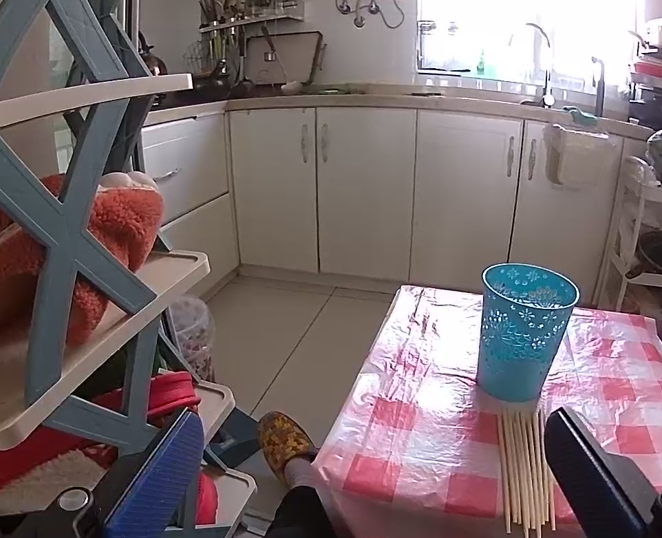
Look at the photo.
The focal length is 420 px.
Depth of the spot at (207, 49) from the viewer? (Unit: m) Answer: 1.87
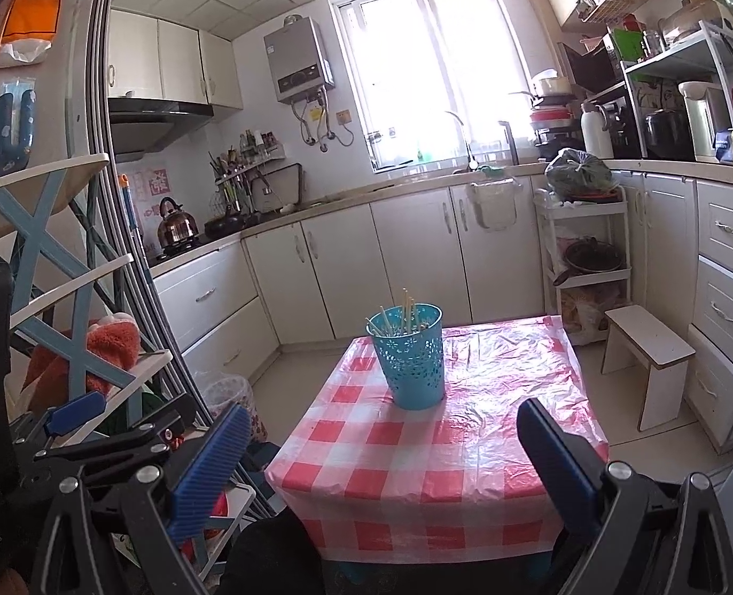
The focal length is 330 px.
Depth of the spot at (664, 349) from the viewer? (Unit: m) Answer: 0.64
